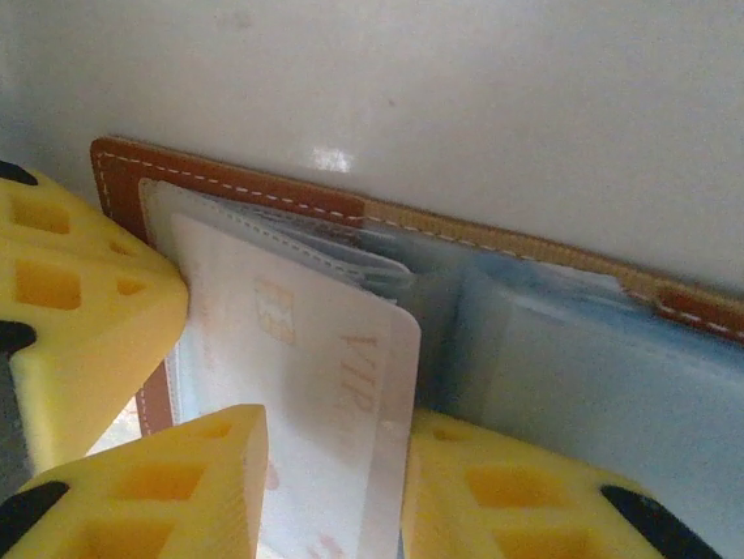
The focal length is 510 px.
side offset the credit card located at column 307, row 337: Left: 0.4 cm
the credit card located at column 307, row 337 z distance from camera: 8.4 cm
